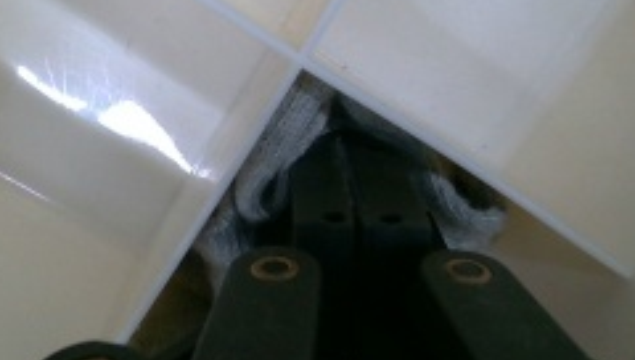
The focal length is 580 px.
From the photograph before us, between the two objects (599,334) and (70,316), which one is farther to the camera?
(70,316)

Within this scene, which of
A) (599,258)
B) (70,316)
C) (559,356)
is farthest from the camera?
(70,316)

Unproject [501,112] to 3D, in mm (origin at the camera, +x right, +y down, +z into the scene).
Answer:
(40, -15, 126)

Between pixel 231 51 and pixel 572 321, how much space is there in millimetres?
79

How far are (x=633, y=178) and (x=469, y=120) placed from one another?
3.8cm

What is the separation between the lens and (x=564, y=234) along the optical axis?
8.4 centimetres

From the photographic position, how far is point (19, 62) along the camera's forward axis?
11.4 cm

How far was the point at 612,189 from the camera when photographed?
99 mm

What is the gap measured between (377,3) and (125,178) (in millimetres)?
65

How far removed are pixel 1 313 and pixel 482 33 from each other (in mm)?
107

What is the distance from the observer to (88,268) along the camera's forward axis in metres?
0.120

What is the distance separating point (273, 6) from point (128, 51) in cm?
3.1

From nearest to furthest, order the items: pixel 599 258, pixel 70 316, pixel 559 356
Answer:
pixel 559 356
pixel 599 258
pixel 70 316

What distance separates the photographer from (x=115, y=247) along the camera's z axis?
0.127 m

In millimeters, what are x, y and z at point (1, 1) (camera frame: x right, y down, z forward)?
(-63, -36, 110)

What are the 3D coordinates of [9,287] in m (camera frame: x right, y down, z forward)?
(-0.057, 0.020, 0.103)

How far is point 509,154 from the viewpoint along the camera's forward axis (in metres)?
0.128

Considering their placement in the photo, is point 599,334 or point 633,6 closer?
point 599,334

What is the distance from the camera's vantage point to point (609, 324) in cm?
8.6

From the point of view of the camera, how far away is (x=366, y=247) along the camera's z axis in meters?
0.078

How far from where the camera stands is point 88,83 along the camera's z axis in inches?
4.60

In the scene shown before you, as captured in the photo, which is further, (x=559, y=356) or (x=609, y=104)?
(x=609, y=104)

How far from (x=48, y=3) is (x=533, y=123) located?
10.5 cm
